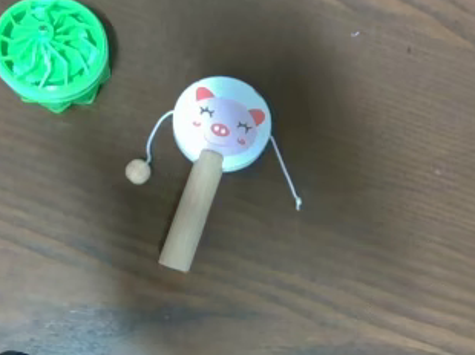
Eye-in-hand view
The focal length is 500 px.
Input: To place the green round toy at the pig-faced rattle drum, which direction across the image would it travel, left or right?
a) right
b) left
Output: a
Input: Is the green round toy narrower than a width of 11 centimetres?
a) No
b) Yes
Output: b
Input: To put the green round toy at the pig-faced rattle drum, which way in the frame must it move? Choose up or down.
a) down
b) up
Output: a
